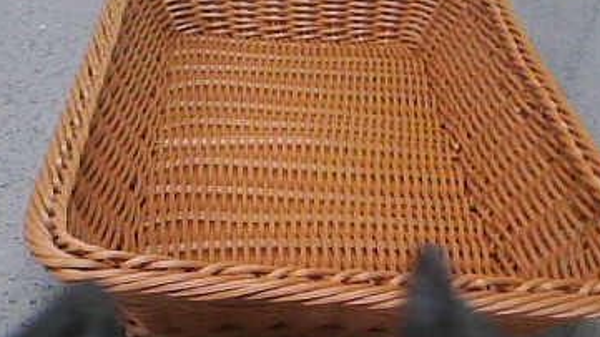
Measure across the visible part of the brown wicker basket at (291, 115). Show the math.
Real size ≈ 23.9 cm
Edges: (52, 143), (592, 143)
Size in pixels = 592 - 52 = 540 px
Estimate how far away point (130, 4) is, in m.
0.487
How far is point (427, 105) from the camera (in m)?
0.504
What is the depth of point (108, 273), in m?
0.275
